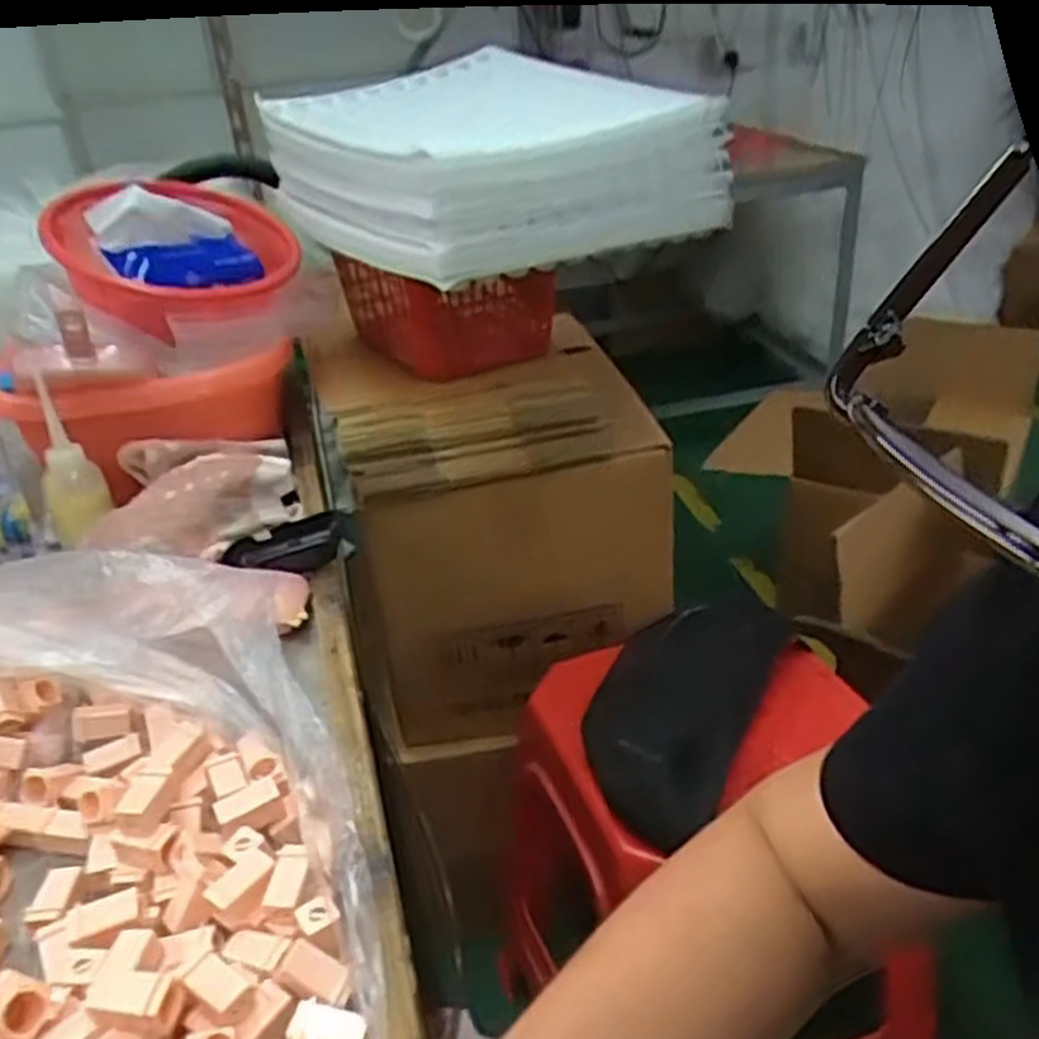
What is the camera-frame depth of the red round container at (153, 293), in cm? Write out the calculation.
Edges: (43, 248), (305, 293)
Actual span parallel to the image plane ~ 25.3 cm
Span in pixels = sqrt((305 - 43)**2 + (293 - 248)**2) = 266 px
Focal length ~ 940 px
Depth = focal length * actual span / span in pixels = 940 * 25.3 / 266 = 89.4 cm
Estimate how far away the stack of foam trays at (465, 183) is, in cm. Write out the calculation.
Edges: (279, 204), (728, 105)
Actual span parallel to the image plane ~ 44.3 cm
Span in pixels = sqrt((728 - 279)**2 + (204 - 105)**2) = 460 px
Depth = focal length * actual span / span in pixels = 940 * 44.3 / 460 = 90.5 cm
